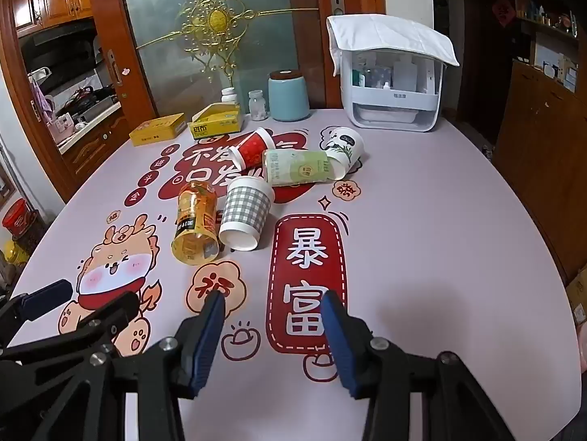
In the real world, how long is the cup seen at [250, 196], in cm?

My estimate is 10.3 cm.

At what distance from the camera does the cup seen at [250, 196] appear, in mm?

Depth: 325 mm.

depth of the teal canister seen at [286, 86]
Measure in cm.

Depth: 55.9 cm.

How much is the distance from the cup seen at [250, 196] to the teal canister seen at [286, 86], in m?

approx 0.406 m

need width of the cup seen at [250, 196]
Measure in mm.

Something like 58 mm.

